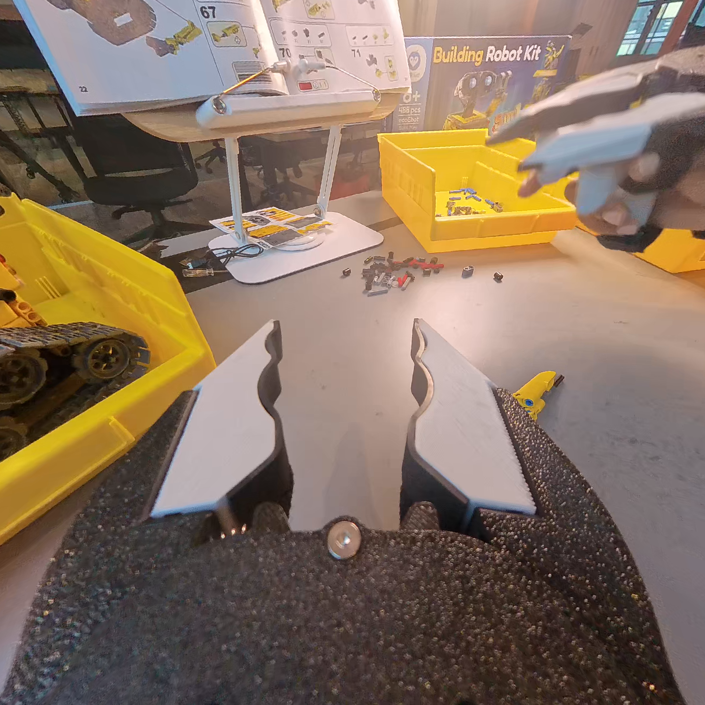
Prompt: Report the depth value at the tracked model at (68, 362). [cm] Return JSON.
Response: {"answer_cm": 21.6}

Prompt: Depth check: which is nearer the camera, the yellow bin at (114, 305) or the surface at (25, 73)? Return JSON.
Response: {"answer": "yellow bin at (114, 305)"}

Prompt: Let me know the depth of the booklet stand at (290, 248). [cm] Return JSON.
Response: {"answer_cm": 41.1}

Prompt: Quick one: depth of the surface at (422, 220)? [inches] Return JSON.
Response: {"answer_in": 15.8}

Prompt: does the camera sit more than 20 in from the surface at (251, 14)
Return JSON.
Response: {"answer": false}

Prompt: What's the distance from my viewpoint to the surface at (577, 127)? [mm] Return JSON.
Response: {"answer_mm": 177}

